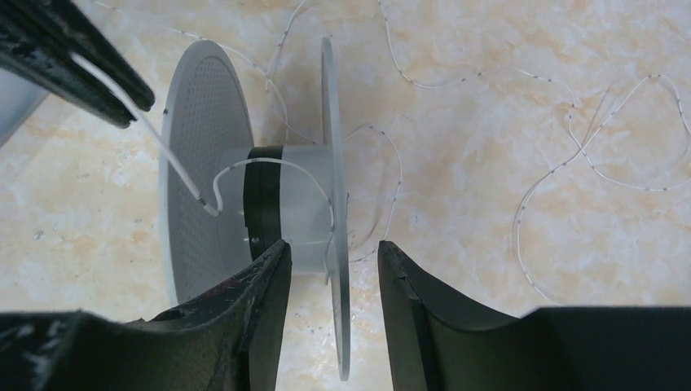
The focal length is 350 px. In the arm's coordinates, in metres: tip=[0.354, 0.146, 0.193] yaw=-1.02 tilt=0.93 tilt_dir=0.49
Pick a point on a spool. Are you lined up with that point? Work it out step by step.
Spool: at (277, 205)
Where the gripper would land if it went straight down: (332, 241)
Gap right in the picture ≈ -0.028 m
Gap up in the picture ≈ 0.019 m
Picture right, in the arm's axes = (cos(yaw), sin(yaw)) = (cos(-1.02), sin(-1.02)) = (0.523, -0.852)
Picture up, in the arm's axes = (-sin(yaw), cos(yaw)) = (0.852, 0.523)
Move = gap right × picture right + gap up × picture up = -0.028 × (0.523, -0.852) + 0.019 × (0.852, 0.523) = (0.002, 0.034) m
New position = tip + move = (0.354, 0.146) + (0.002, 0.034) = (0.356, 0.180) m
Length of the move = √(0.002² + 0.034²) = 0.034 m
Lined up (within 0.02 m)? 0.034 ≥ 0.02, so no
